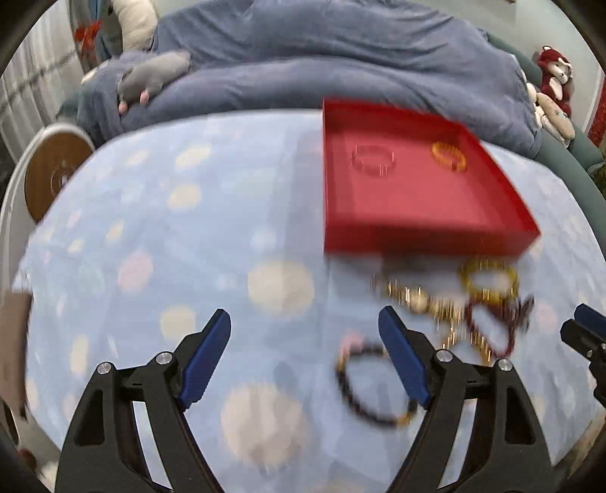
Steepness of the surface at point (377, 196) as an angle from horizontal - 1°
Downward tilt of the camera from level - 55°
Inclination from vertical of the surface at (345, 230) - 3°
